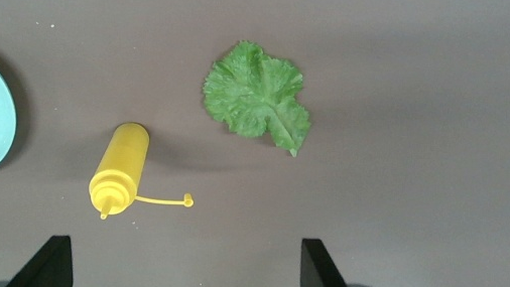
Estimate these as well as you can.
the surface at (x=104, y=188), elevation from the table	15 centimetres.
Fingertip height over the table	35 centimetres.
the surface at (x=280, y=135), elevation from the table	2 centimetres.
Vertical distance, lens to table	48 centimetres.
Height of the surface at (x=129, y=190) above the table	14 centimetres.
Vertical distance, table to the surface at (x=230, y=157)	0 centimetres.
